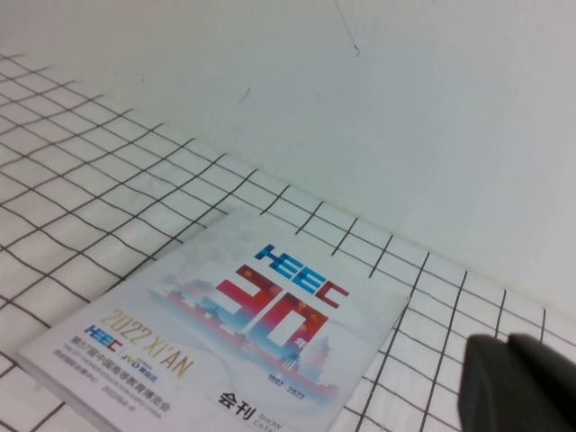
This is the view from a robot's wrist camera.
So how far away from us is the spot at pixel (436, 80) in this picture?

~576 millimetres

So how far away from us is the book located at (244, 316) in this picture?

~484 millimetres

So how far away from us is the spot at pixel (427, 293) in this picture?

~608 millimetres

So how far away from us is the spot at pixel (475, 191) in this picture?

~615 millimetres

